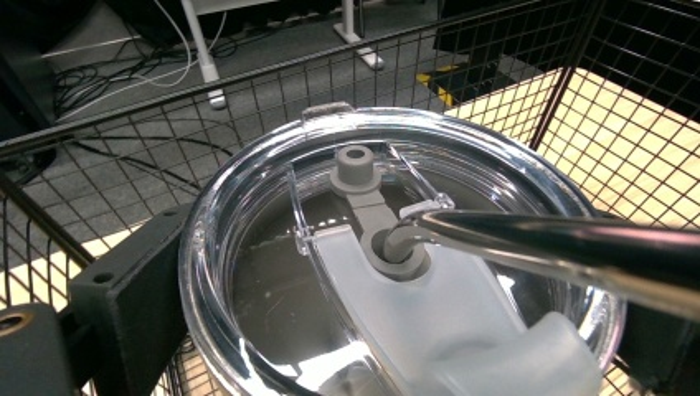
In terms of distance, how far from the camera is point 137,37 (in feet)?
5.924

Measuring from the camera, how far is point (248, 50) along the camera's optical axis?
6.049 feet

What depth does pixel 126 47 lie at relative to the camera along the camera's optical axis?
1824mm

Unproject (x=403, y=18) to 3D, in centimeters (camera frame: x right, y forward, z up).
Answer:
(29.7, 198.5, 99.9)

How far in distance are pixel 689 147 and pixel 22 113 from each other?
64.38 inches

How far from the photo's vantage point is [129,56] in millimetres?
1830

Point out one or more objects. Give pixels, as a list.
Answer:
- tumbler (395, 273)
- grey slider (364, 177)
- light wooden desk (512, 99)
- clear plastic lid (246, 215)
- metal straw (562, 248)

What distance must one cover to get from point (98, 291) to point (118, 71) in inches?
82.57

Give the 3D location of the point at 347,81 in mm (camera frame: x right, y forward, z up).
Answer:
(-12, 1590, 518)

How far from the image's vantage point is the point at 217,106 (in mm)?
1527

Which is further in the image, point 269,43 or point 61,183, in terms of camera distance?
point 269,43

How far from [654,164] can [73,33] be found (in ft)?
7.362

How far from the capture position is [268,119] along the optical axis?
4.773 ft

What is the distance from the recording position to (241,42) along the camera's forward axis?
6.262 feet

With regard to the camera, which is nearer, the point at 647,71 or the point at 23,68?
the point at 647,71

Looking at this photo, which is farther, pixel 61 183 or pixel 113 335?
pixel 61 183

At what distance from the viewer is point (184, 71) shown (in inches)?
67.68

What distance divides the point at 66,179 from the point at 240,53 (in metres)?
0.979
